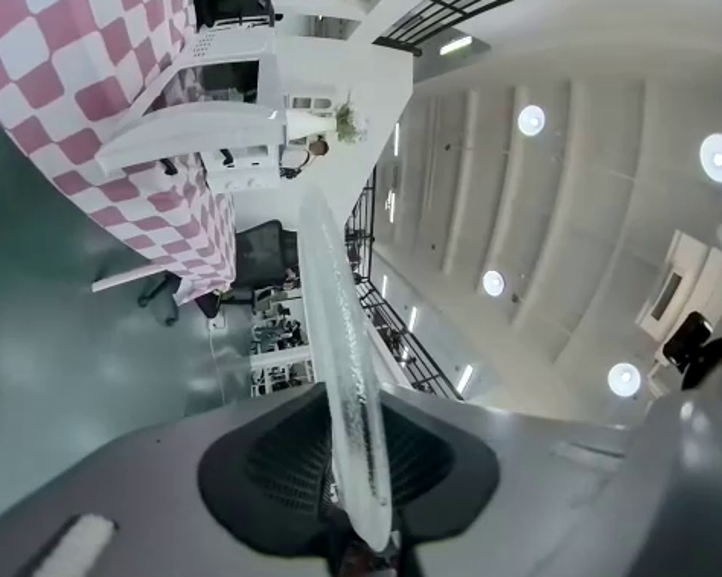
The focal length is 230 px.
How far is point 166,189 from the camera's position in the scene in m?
0.411

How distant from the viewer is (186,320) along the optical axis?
6.320 ft

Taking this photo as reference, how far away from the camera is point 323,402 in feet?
0.319

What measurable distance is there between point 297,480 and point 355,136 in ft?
2.802

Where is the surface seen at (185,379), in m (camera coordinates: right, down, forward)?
(-1.626, 0.882, 1.748)

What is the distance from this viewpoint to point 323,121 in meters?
0.649

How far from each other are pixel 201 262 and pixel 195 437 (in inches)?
40.00

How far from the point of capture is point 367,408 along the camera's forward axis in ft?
0.307

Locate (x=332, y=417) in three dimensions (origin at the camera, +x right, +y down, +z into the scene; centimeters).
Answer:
(-1.3, 6.1, 10.0)

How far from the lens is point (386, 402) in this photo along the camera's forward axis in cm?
9.1

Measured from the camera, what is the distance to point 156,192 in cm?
40.7

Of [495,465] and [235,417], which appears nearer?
[495,465]

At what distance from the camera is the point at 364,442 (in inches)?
3.53

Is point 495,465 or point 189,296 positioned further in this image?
point 189,296

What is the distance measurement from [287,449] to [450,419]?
0.061 meters

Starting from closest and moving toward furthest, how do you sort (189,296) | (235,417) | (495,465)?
(495,465)
(235,417)
(189,296)

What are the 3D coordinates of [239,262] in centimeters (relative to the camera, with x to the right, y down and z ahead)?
(-98.8, -20.7, 172.8)

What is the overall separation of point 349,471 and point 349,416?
27mm

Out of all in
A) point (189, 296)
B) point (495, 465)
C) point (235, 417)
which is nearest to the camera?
point (495, 465)

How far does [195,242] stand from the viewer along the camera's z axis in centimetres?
68.7

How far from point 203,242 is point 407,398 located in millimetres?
874

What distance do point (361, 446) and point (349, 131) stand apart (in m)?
0.837
